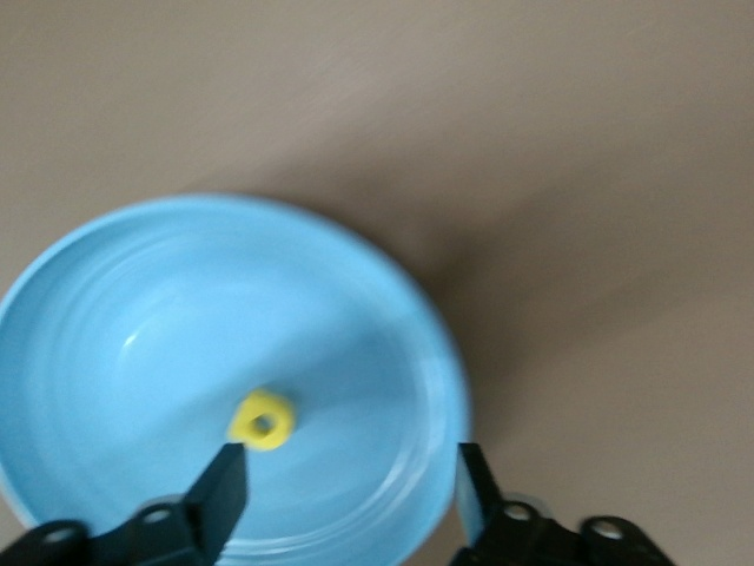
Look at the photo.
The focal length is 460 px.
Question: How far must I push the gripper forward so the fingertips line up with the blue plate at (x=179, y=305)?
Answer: 0.031 meters

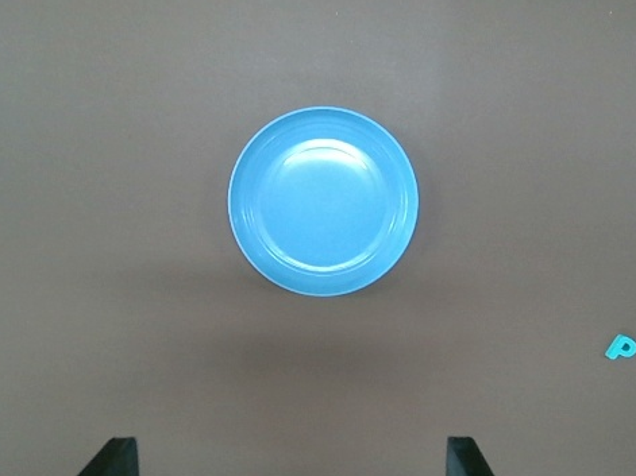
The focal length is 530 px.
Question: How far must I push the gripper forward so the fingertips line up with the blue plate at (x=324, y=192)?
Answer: 0.406 meters

